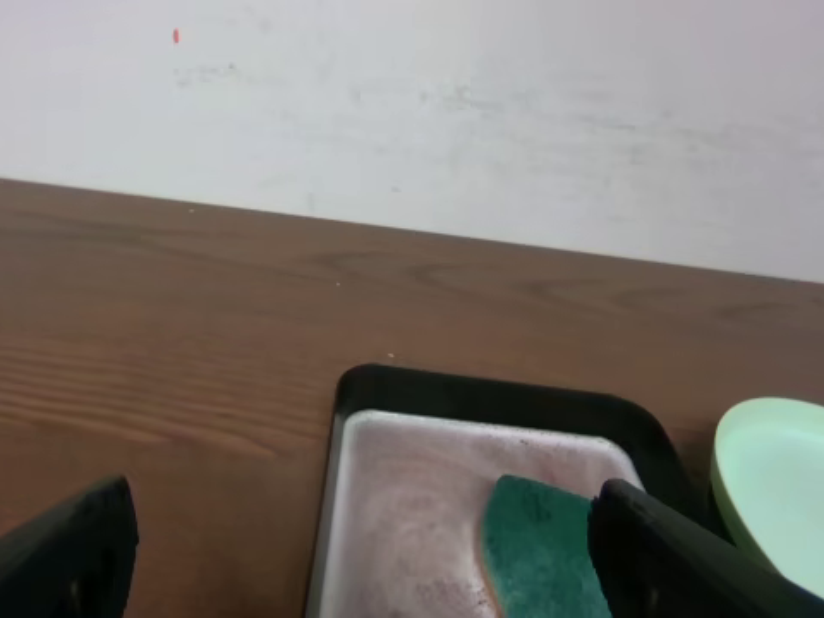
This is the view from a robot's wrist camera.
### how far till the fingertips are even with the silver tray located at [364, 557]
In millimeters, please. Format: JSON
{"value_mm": 108}

